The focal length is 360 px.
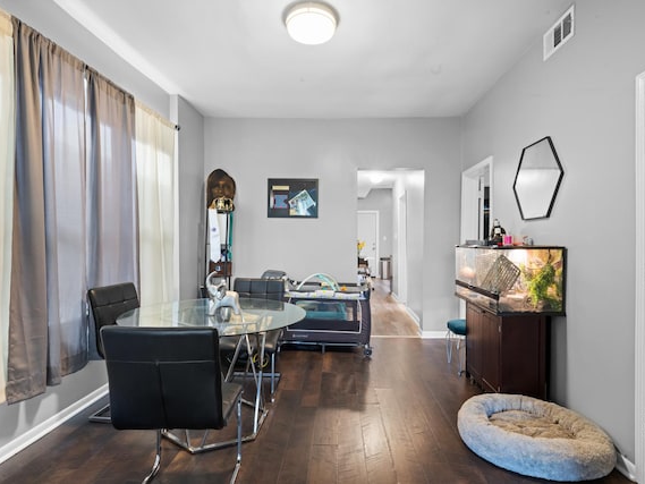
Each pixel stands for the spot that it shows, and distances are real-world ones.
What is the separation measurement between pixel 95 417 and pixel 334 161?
3624mm

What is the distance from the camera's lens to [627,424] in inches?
72.8

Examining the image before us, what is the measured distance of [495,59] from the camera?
3.09m

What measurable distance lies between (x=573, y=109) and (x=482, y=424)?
2084 millimetres

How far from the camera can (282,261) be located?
4.76 meters

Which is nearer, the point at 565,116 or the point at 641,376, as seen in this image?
the point at 641,376

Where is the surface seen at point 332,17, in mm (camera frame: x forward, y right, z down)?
(2437, 72, -1539)

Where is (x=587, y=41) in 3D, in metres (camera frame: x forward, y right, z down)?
(2.17, 1.66, -1.25)

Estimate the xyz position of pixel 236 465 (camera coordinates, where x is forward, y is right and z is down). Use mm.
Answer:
(1922, -461, 1200)

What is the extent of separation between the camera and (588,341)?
215 centimetres

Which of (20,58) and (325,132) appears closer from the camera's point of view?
(20,58)

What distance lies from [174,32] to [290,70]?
1034 mm

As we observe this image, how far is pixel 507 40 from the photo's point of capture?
2.78m

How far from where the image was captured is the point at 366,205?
10421 millimetres

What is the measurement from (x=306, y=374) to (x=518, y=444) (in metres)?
1.89

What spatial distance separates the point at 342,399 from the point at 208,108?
3.68m

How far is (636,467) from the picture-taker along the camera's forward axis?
1782 millimetres

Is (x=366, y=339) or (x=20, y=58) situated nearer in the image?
(x=20, y=58)

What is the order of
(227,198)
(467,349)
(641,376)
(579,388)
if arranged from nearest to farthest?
(641,376)
(579,388)
(467,349)
(227,198)

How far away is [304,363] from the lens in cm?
363

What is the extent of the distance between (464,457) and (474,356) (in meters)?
1.13

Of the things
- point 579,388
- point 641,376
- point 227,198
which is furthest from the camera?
point 227,198

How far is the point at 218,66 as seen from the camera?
132 inches
